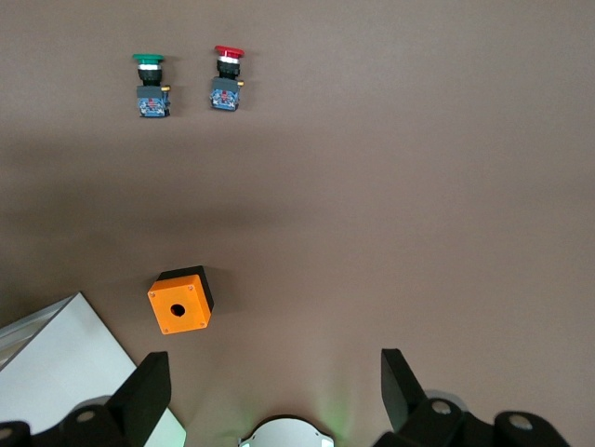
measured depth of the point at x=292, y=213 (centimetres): 56
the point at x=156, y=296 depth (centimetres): 54
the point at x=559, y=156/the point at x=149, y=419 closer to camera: point at x=149, y=419
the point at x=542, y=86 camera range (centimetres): 51
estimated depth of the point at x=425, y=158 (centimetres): 54
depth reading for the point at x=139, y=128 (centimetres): 51
